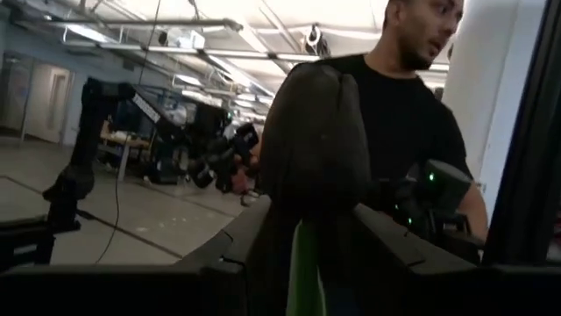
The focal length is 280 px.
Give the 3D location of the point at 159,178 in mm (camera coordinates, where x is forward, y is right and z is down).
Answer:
(5383, -2328, 338)

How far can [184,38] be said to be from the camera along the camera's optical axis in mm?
4740

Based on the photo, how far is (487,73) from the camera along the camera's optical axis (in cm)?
223.7

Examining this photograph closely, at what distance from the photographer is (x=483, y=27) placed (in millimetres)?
2270

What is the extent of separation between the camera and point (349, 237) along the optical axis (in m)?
0.092

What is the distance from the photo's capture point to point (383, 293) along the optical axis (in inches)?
2.77

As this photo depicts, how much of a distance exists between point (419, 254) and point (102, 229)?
3.556 metres

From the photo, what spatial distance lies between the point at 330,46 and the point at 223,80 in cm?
222.0

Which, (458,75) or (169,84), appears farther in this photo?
(169,84)

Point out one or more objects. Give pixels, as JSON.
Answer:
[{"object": "person", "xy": [412, 105]}]

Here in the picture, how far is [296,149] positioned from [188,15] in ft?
15.188

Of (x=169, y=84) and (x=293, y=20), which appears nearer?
(x=293, y=20)

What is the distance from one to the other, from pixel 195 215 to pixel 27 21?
4.793 m

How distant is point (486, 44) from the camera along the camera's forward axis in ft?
7.368

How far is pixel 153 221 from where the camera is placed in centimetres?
350.2

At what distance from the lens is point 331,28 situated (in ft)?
12.181

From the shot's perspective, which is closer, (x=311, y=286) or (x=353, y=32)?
(x=311, y=286)

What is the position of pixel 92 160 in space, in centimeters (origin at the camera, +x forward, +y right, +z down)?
(78.5, -53.0, -0.2)
